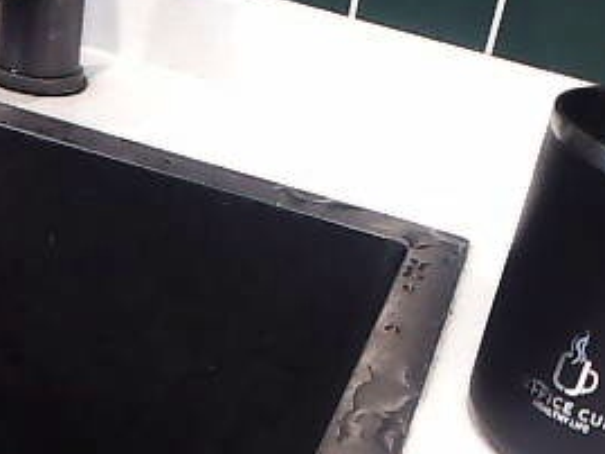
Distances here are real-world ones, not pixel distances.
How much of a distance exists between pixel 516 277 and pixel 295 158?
220mm

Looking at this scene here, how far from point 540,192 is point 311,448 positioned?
0.229 metres

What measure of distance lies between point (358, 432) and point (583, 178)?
103mm

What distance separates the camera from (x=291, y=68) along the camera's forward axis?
1.852ft

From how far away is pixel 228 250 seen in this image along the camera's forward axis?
0.458 meters

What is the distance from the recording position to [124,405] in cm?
50.2

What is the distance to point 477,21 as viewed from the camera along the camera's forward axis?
54.0 cm

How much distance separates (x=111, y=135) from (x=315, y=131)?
0.383 feet

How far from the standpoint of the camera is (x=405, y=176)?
51.8 centimetres

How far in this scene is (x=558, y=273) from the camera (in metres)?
0.287

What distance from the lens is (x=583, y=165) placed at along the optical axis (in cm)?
27.6

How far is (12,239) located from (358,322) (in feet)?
0.545

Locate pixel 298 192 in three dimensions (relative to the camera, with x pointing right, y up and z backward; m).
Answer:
(-0.002, 0.016, -0.464)

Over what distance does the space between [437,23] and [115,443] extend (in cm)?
27.3

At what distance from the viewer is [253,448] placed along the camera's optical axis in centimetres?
49.1

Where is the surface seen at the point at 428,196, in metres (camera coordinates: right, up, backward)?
(0.062, 0.015, -0.498)

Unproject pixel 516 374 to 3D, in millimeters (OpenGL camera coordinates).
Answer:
(65, -45, -306)

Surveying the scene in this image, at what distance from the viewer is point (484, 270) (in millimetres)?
438
